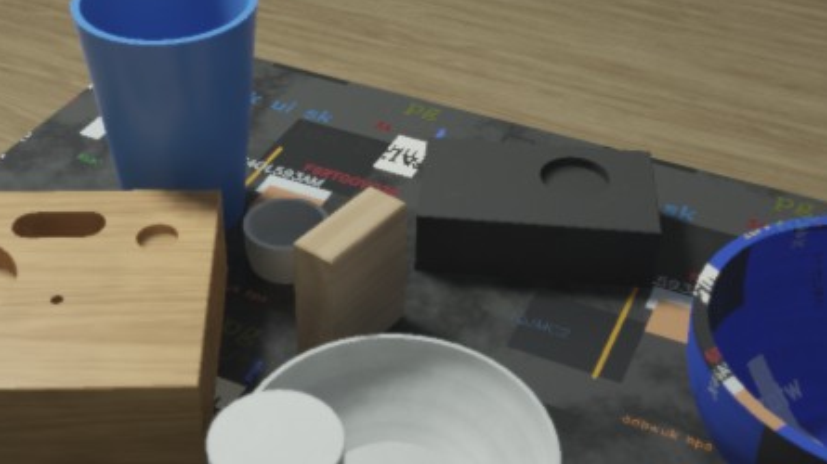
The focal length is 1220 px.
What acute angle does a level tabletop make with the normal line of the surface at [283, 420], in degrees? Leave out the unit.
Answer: 90
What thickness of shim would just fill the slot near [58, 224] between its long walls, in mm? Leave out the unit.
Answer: 16
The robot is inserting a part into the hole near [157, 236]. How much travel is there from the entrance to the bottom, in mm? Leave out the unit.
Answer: 4
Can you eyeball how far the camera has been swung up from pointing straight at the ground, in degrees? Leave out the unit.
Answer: 52
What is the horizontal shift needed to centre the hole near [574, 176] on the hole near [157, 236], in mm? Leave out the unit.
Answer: 171
